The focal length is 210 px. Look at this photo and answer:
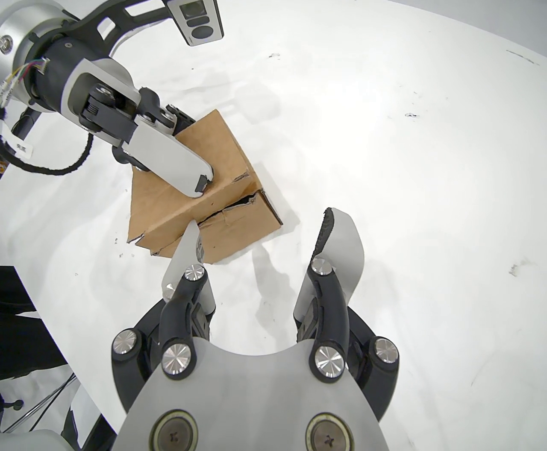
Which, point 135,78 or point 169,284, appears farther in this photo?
point 135,78

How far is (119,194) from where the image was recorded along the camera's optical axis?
0.874ft

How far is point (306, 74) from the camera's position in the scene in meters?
0.23

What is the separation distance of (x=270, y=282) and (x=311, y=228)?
0.06 metres

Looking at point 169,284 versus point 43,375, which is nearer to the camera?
point 169,284

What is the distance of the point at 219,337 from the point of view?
0.637ft

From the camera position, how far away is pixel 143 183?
14.4 centimetres

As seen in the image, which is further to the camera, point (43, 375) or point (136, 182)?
point (43, 375)

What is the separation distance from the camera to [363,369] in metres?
0.07

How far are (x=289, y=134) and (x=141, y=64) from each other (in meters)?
0.28

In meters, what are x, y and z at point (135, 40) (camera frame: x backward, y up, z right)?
(-0.330, 0.305, -0.212)

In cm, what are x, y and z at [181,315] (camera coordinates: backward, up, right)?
(-6.9, -3.3, -2.7)

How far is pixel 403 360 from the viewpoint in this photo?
152 millimetres

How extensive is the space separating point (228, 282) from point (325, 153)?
0.531 feet

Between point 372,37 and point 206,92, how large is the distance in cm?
21.1

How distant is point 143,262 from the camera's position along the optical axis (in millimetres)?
234

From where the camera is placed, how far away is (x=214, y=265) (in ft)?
0.69

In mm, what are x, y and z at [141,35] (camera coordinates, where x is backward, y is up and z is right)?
(-329, 313, -201)

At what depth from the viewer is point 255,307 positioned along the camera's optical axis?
0.19 meters

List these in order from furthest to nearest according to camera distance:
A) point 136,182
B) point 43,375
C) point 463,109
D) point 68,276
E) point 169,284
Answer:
point 43,375 → point 68,276 → point 463,109 → point 136,182 → point 169,284

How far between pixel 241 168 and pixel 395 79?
21.2 centimetres

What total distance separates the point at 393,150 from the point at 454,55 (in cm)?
13.4

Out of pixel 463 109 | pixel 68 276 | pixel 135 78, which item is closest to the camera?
pixel 463 109
